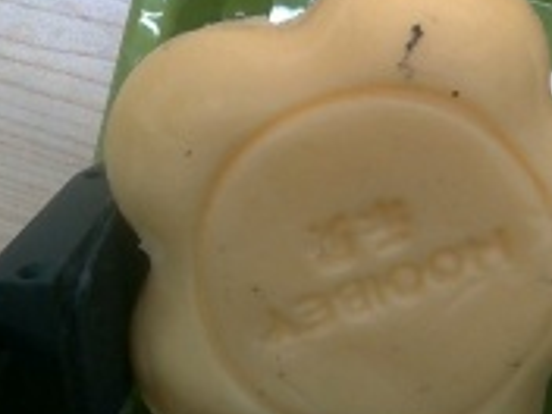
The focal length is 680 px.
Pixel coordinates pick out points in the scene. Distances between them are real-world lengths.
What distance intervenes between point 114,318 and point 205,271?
0.046ft

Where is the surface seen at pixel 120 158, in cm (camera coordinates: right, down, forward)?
(-1.6, -0.5, 7.1)

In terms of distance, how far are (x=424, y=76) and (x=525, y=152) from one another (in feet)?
0.041

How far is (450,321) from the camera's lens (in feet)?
0.222

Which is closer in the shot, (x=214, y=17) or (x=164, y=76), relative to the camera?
(x=164, y=76)

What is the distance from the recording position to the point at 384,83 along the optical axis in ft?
0.203

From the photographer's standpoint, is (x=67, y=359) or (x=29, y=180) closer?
(x=67, y=359)

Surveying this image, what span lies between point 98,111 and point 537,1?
0.290 ft

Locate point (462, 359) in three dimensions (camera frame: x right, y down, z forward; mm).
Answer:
(19, 15, 68)

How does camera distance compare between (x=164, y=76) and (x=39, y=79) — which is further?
(x=39, y=79)

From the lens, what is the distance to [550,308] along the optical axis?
67 mm

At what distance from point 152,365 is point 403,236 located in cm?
3.2

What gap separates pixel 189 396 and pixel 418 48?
1.72 inches

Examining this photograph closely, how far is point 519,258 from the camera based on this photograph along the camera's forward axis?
0.065 m

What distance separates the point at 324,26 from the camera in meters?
0.065

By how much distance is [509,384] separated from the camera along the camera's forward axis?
0.069 m

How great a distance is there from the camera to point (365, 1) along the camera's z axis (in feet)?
0.206

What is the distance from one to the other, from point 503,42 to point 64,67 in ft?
0.329

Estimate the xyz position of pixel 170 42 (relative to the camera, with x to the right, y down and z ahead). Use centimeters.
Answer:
(-1.1, -1.7, 7.1)

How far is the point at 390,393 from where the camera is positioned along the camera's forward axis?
0.231 feet

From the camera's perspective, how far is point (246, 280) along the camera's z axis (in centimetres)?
7.0
